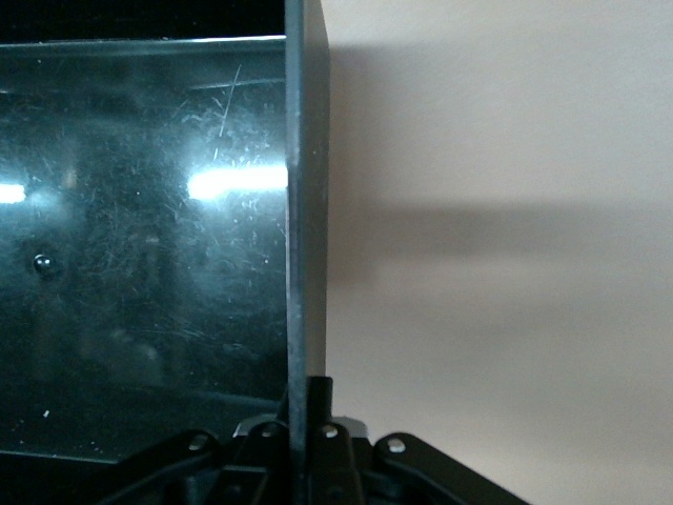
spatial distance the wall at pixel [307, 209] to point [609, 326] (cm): 22.2
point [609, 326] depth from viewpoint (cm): 24.3
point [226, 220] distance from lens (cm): 21.3
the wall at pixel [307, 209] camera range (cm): 11.3
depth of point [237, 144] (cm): 20.5
